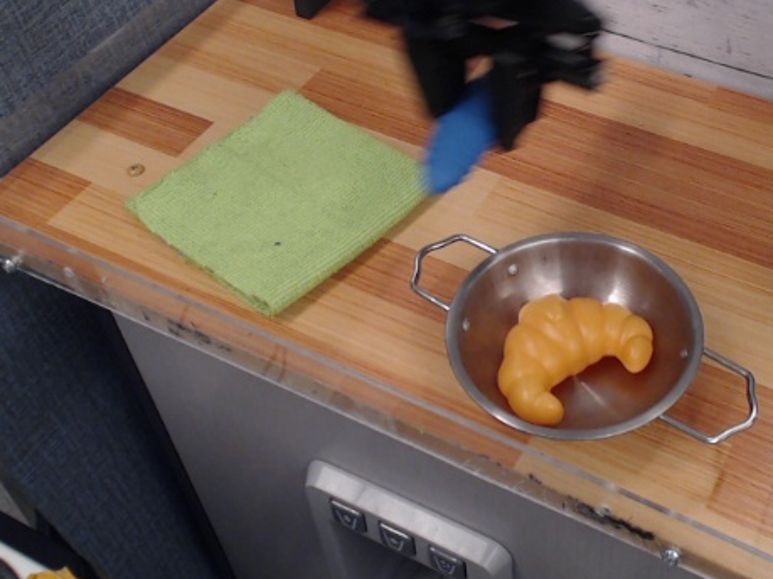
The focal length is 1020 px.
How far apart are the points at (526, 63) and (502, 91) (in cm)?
1.7
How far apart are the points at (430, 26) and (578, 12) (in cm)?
6.0
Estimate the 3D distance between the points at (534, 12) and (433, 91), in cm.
6.3
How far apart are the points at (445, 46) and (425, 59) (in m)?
0.011
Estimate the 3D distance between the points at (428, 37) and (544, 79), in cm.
4.9
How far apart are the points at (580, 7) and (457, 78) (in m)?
0.075
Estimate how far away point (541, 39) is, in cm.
37.2
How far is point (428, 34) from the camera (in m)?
0.378
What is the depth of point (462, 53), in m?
0.408
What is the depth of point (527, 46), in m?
0.364
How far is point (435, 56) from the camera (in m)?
0.388
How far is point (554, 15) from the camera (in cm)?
35.2
